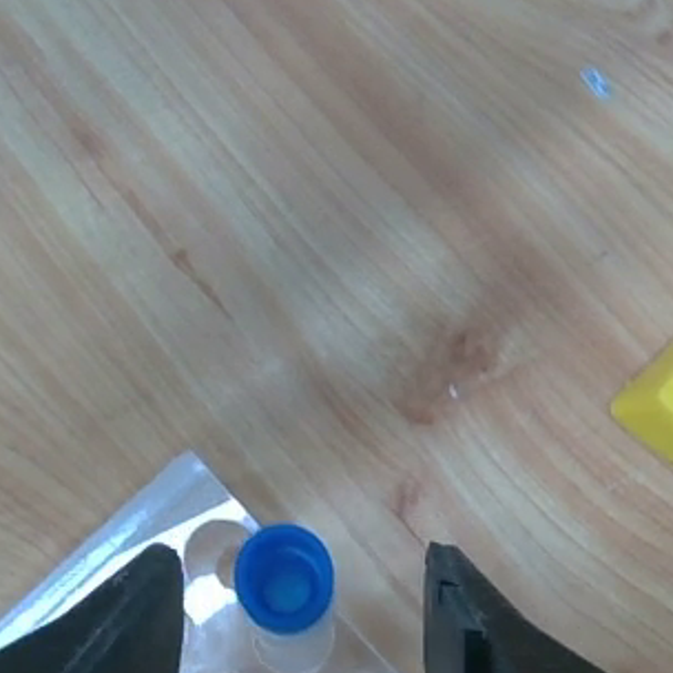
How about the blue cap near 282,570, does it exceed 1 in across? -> no
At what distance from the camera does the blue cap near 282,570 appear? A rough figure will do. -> Close to 12 cm.
